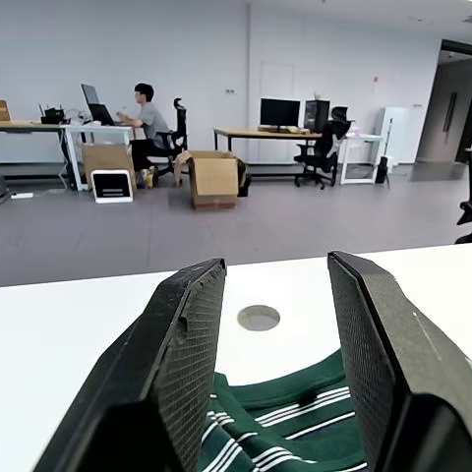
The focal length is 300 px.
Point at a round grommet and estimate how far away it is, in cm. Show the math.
Position in the image: (257, 317)
Edges: (237, 318), (279, 318)
Apparent span = 279 - 237 = 42 px
Real span ≈ 5.4 cm
Distance from the camera = focal length * real span / apparent span = 300 * 5.4 / 42 = 38.6 cm
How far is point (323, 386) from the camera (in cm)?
28.0
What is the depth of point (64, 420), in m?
0.052
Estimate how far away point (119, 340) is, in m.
0.060
